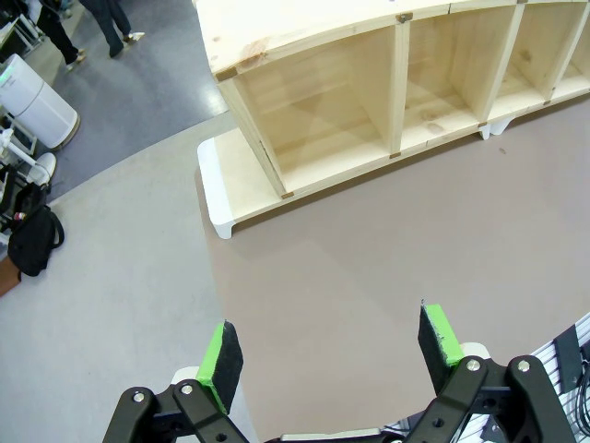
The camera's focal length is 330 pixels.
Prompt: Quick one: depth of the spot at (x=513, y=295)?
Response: Around 46.5 centimeters.

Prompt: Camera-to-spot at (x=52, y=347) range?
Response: That's 150.4 centimeters.

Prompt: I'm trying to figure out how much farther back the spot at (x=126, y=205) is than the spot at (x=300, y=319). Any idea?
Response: It's 120.3 centimeters farther away.

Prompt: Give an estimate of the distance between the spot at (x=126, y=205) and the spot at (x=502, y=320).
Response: Roughly 183.7 centimeters in a straight line.

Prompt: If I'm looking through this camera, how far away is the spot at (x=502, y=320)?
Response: About 45.6 centimeters from the camera.

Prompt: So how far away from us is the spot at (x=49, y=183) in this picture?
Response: Roughly 203.8 centimeters from the viewpoint.

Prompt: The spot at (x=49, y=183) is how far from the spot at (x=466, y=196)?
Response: I get 264.8 centimeters.

